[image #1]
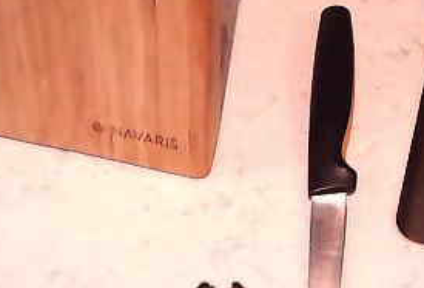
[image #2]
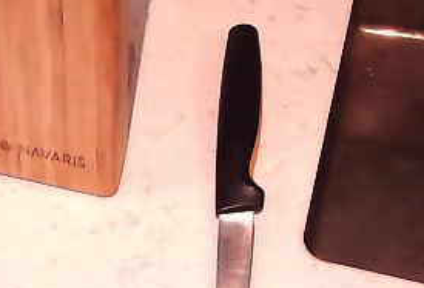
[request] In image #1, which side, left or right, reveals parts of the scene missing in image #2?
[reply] left
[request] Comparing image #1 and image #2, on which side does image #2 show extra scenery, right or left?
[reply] right
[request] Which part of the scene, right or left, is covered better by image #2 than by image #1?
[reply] right
